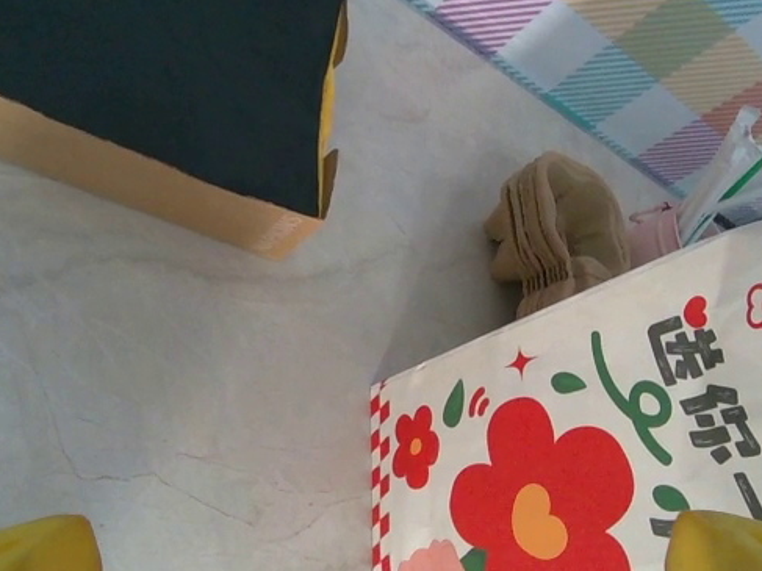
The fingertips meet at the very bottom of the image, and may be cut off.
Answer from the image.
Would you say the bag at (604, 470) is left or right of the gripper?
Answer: That's right.
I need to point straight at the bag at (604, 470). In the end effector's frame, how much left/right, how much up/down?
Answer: It's 9.4 centimetres to the right and 9.6 centimetres down in the gripper's frame.
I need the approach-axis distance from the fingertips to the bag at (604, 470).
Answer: Around 13.0 centimetres to go.
